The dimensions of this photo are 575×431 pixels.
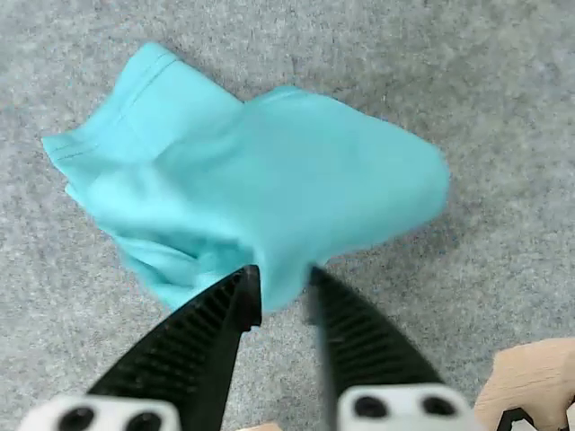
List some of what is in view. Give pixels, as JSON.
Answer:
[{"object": "teal shirt", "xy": [269, 171]}]

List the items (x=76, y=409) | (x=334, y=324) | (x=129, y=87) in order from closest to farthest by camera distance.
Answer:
(x=76, y=409) < (x=334, y=324) < (x=129, y=87)

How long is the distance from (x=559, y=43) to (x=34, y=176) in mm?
382

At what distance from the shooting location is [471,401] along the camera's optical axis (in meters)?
0.30

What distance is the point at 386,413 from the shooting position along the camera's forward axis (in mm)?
72

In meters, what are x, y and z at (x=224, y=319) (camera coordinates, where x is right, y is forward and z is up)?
(-0.014, 0.106, -0.028)

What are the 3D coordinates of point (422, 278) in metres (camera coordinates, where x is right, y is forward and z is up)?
(0.105, 0.293, -0.048)

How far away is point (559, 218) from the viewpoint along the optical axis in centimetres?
29.3

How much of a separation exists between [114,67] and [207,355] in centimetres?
25.1

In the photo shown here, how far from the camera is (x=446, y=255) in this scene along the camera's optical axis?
293 mm

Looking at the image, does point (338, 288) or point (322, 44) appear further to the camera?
point (322, 44)

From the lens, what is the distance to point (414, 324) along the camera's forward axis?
29.4cm

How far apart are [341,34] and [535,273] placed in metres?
0.22

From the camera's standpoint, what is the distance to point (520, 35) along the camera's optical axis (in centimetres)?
28.8

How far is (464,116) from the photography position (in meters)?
0.29

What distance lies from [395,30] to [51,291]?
0.30 metres

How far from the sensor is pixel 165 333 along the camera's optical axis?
0.319 ft

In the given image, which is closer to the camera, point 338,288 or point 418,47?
point 338,288
